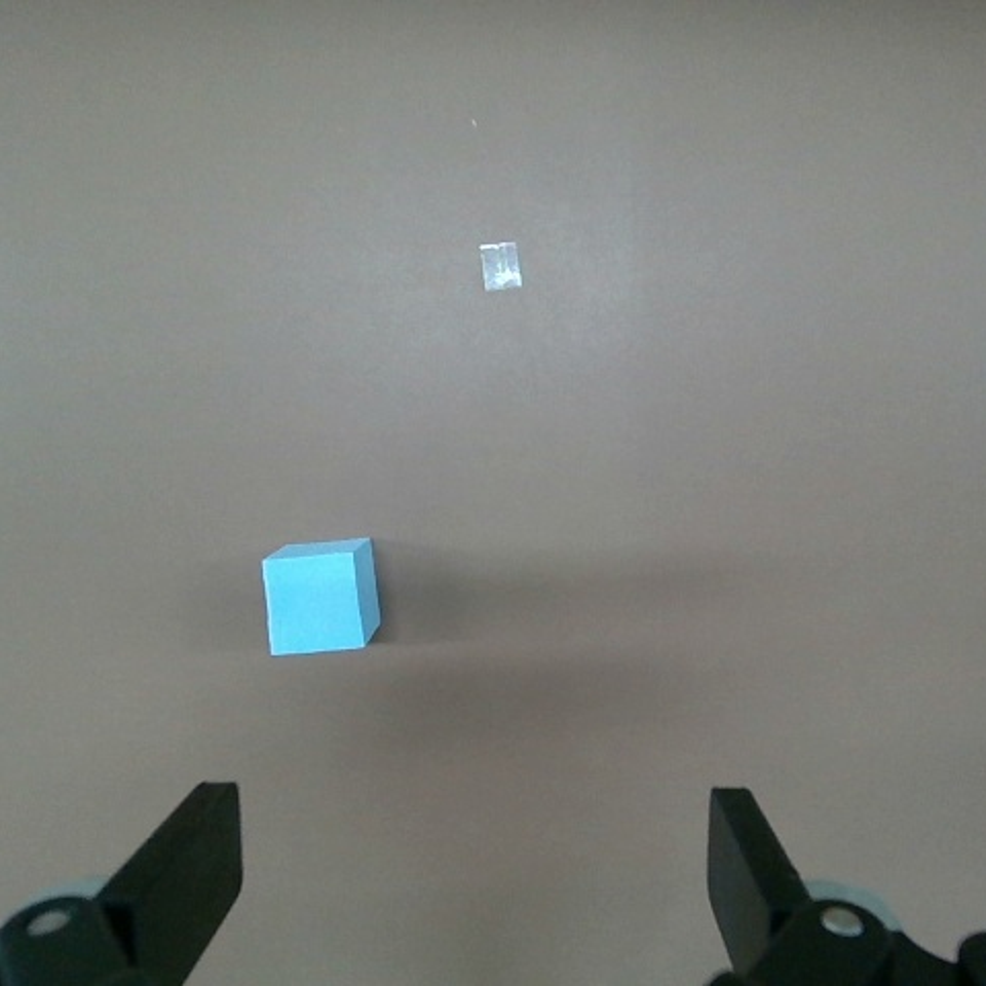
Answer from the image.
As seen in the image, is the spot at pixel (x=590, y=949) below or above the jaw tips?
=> Below.
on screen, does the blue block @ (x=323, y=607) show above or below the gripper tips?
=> Above.
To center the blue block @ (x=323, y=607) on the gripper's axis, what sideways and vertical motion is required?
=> Left by 0.117 metres and down by 0.032 metres.
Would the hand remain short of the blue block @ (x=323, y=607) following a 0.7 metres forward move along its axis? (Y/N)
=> N.
